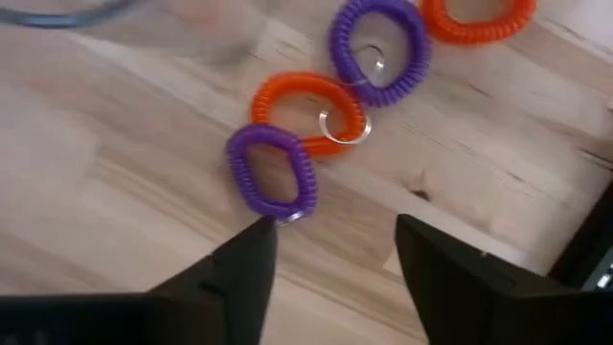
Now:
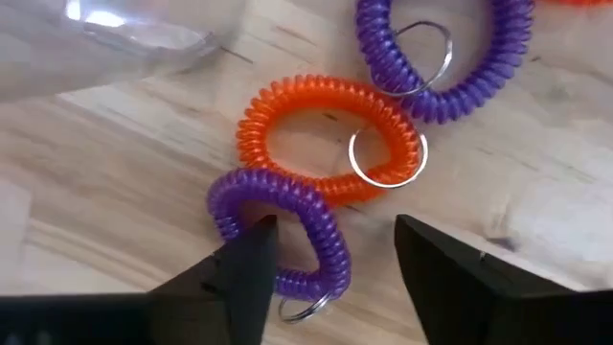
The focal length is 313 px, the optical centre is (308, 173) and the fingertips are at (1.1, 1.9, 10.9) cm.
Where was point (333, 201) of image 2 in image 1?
[310, 150]
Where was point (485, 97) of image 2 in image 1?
[404, 92]
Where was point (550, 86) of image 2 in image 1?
[448, 92]
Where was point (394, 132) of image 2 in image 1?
[349, 110]
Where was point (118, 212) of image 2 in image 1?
[160, 155]
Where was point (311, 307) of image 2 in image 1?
[286, 218]
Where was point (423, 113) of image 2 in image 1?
[368, 99]
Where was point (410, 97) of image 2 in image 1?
[360, 88]
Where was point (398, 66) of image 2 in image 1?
[353, 69]
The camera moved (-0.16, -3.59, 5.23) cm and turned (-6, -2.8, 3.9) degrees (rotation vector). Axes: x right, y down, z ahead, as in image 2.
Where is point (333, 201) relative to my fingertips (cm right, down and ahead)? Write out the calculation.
Same point in image 1: (310, 150)
Lens distortion: small
Without the rotation = (310, 150) rotated by (6, 2.8, -3.9) degrees = (323, 116)
Disparity in y = 116 − 201 = -85 px
Pixels from centre = 116 − 173 = -57 px
Depth = (focal length × move down − pixels from centre × move ahead) ÷ disparity = (313 × (-3.59) − (-57) × 5.23) ÷ (-85) = (-1123.67 − (-298.11)) ÷ (-85) = -825.56 ÷ (-85) = 9.7 cm
Right of the camera = (x − centre x) × depth ÷ focal length = (333 − 308) × 9.7 ÷ 313 = 0.8 cm
Down from the camera = (y − centre y) × depth ÷ focal length = (201 − 173) × 9.7 ÷ 313 = 0.9 cm
Offset = (right, down, depth) − fingertips = (0.8, 0.9, 9.7) − (1.1, 1.9, 10.9) = (-0.3, -1.0, -1.2) cm
Would the fingertips close on that exact spot? maybe
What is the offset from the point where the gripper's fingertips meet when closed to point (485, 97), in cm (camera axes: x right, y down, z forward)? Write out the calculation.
Same point in image 1: (404, 92)
Lens distortion: small
Without the rotation = (404, 92) rotated by (6, 2.8, -3.9) degrees = (417, 47)
Disparity in x = 417 − 485 = -68 px
Pixels from centre = 417 − 308 = 109 px
Depth = (focal length × move right − pixels from centre × move ahead) ÷ disparity = (313 × (-0.16) − 109 × 5.23) ÷ (-68) = (-50.08 − 570.07) ÷ (-68) = -620.15 ÷ (-68) = 9.1 cm
Right of the camera = (x − centre x) × depth ÷ focal length = (485 − 308) × 9.1 ÷ 313 = 5.1 cm
Down from the camera = (y − centre y) × depth ÷ focal length = (97 − 173) × 9.1 ÷ 313 = -2.2 cm
Offset = (right, down, depth) − fingertips = (5.1, -2.2, 9.1) − (1.1, 1.9, 10.9) = (4.0, -4.1, -1.8) cm
Would the fingertips close on that exact spot? no
